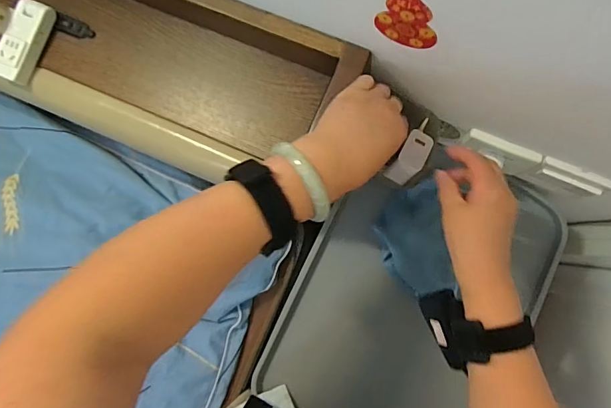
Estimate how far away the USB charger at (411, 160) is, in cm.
46.9
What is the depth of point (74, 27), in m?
0.490
